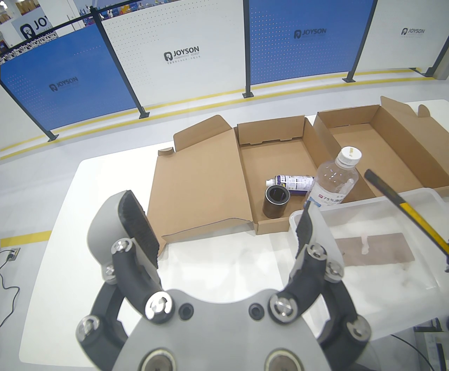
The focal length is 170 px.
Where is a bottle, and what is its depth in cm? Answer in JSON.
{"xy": [333, 183], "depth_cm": 28.1}
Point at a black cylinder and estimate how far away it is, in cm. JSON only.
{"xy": [275, 203], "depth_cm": 34.4}
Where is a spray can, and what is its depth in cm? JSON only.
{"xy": [291, 183], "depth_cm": 39.9}
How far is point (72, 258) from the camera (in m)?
0.41
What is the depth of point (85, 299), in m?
0.35
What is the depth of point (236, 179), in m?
0.40
